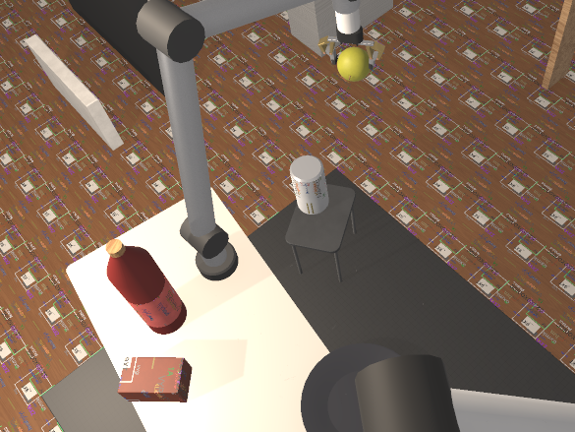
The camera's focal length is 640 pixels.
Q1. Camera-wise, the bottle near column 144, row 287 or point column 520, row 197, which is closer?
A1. bottle near column 144, row 287

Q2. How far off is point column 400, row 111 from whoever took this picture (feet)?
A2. 8.6

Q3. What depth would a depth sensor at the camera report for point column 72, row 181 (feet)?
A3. 8.8

